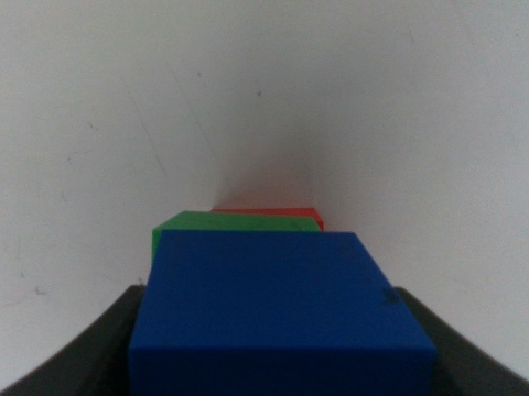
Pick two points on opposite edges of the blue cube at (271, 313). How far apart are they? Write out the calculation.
True size ≈ 5.5 cm
Edge pixels: (139, 313), (409, 313)
Size in the image = 409 - 139 = 270 px
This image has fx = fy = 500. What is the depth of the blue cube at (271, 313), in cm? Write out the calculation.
Distance from the camera = focal length * true size / size in the image = 500 * 5.5 / 270 = 10.2 cm
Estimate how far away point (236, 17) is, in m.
0.234
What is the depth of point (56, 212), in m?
0.241
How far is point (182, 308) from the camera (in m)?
0.102
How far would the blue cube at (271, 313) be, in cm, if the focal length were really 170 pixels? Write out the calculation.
Distance from the camera = focal length * true size / size in the image = 170 * 5.5 / 270 = 3.5 cm
